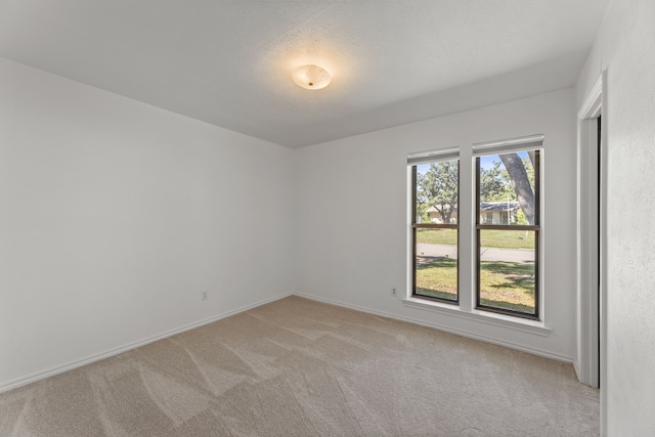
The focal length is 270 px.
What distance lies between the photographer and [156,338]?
2945 mm

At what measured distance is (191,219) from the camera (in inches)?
131

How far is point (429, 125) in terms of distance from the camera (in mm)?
3307

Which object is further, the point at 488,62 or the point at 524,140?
the point at 524,140

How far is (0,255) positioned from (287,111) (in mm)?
2734

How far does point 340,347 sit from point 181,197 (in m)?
2.51

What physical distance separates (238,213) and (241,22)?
8.47 feet

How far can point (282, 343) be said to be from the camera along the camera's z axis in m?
2.89

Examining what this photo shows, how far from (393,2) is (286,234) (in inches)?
142

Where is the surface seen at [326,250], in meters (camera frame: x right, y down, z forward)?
(-0.01, 0.51, 4.34)

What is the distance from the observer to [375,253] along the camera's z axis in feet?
12.5

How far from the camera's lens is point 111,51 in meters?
1.98

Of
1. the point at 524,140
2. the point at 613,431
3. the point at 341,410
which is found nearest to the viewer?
the point at 613,431

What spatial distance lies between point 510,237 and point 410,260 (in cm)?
115

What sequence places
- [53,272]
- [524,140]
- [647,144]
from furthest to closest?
[524,140] → [53,272] → [647,144]

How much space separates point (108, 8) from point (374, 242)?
3.35 meters

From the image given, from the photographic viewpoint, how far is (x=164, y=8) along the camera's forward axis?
158 cm

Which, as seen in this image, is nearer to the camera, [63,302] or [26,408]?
[26,408]

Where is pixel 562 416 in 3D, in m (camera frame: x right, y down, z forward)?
(1.60, 1.34, 1.82)

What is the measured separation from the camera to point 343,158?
162 inches

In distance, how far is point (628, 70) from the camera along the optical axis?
1.22 metres

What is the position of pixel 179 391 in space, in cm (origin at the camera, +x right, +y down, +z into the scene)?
(-114, 134, 208)

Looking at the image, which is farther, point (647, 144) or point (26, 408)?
point (26, 408)
